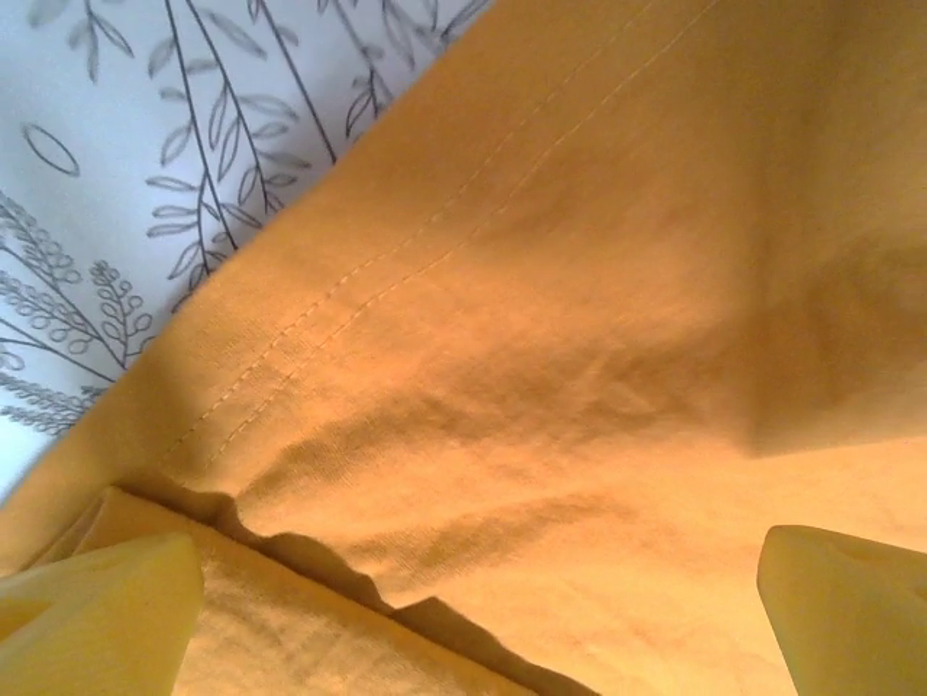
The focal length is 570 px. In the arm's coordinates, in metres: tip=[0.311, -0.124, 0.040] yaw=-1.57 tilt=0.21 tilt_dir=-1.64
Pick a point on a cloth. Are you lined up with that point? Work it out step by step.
Cloth: at (584, 332)
Where the gripper would land: (457, 479)
Error right in the picture ≈ 0.026 m
Error up in the picture ≈ 0.028 m
Picture right, in the arm's axes = (cos(yaw), sin(yaw)) = (cos(-1.57), sin(-1.57)) = (0.001, -1.000)
Picture up, in the arm's axes = (-sin(yaw), cos(yaw)) = (1.000, 0.001)
Move = error right · picture right + error up · picture up = 0.026 · (0.001, -1.000) + 0.028 · (1.000, 0.001) = (0.028, -0.026) m
New position = tip + move = (0.311, -0.124) + (0.028, -0.026) = (0.339, -0.150) m
Length of the move = √(0.028² + (-0.026)²) = 0.038 m
Lined up (within 0.02 m)? 0.038 ≥ 0.02, so no
